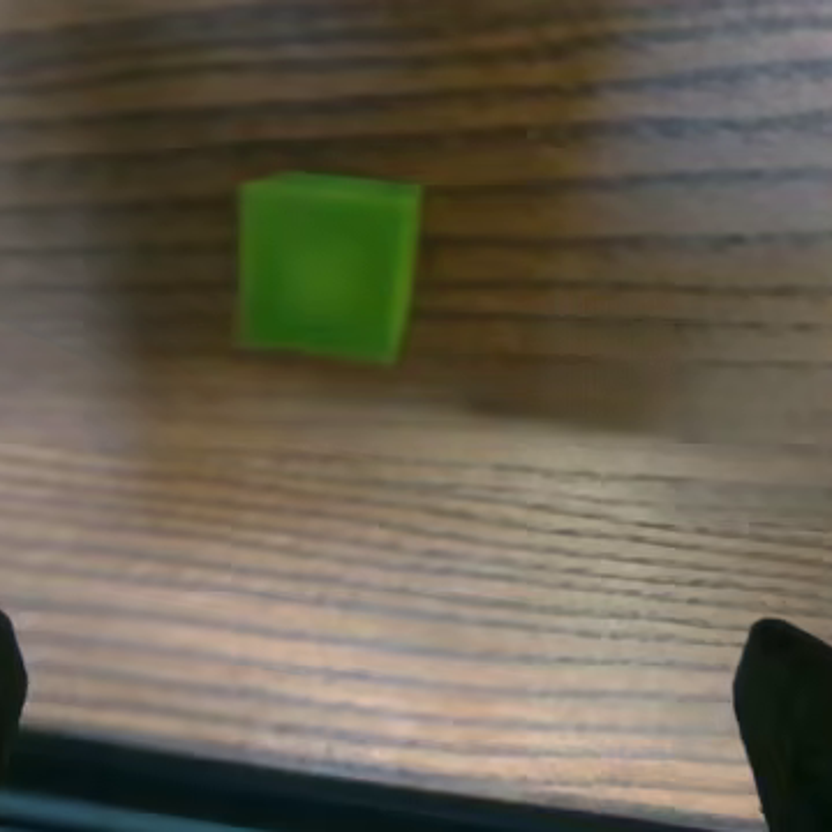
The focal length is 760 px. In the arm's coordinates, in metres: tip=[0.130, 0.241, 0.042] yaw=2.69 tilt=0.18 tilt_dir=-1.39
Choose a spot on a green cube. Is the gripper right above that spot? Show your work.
Green cube: pixel (329, 227)
Where the gripper would land: (414, 465)
Offset right in the image ≈ -0.013 m
Offset up in the image ≈ 0.052 m
Image right, in the arm's axes = (cos(yaw), sin(yaw)) = (cos(2.69), sin(2.69)) = (-0.900, 0.436)
Image up, in the arm's axes = (-sin(yaw), cos(yaw)) = (-0.436, -0.900)
Move = offset right * image right + offset up * image up = -0.013 * (-0.900, 0.436) + 0.052 * (-0.436, -0.900) = (-0.011, -0.052) m
New position = tip + move = (0.130, 0.241) + (-0.011, -0.052) = (0.119, 0.189) m
Distance to move = sqrt((-0.011)^2 + (-0.052)^2) = 0.053 m
Lined up (within 0.02 m)? 0.053 >= 0.02, so no
